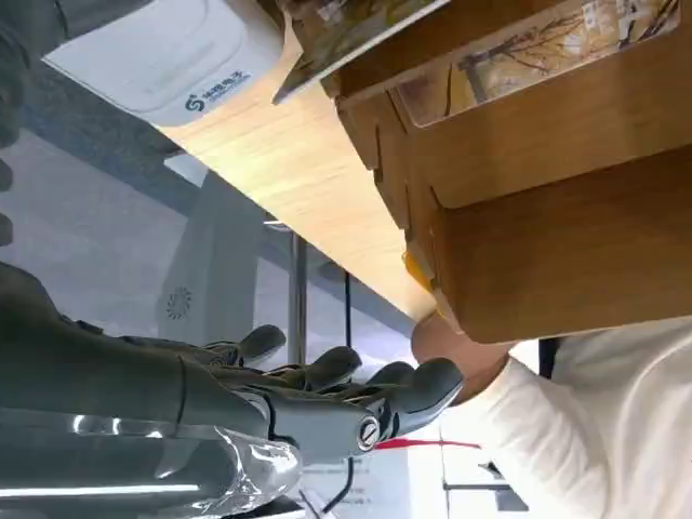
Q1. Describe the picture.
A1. A dark robotic hand reaches out beside a light wooden surface with a brown wooden or cardboard structure on it, while a person in a white sleeve is at the lower right.

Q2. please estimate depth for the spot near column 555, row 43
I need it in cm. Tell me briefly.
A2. About 15.8 centimeters.

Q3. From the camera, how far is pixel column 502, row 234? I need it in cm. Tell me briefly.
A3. Roughly 20.0 centimeters.

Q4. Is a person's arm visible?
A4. Yes, at the lower right.

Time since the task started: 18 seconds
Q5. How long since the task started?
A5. 18 seconds

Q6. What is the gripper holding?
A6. The robot hand doesn't appear to be holding anything.

